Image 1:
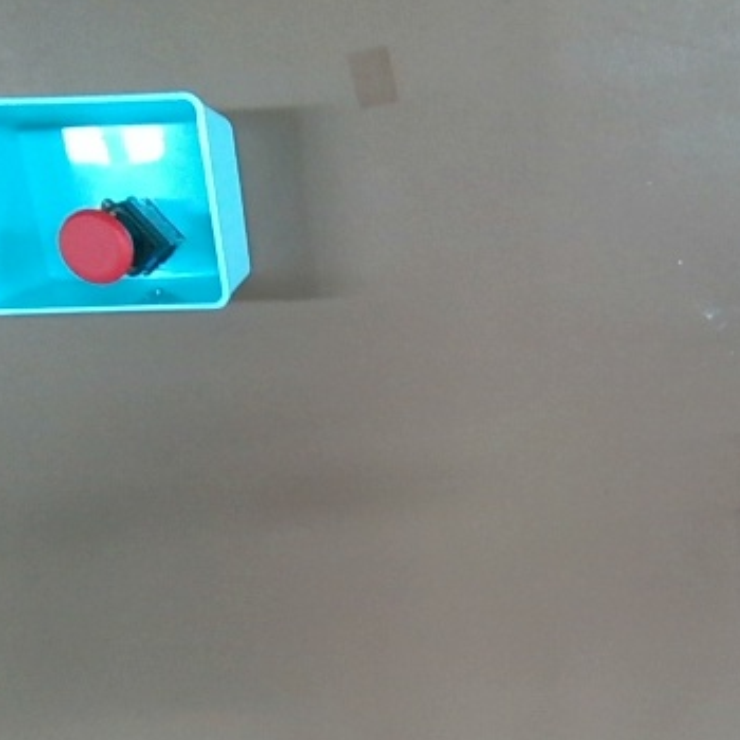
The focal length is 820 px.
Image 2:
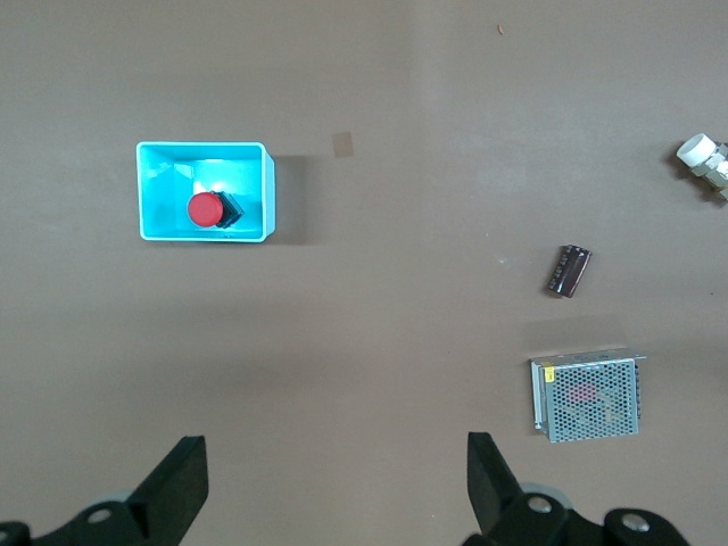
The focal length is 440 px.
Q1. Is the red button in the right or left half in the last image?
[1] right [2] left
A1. [2] left

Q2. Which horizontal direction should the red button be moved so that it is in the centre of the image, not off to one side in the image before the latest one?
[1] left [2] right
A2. [2] right

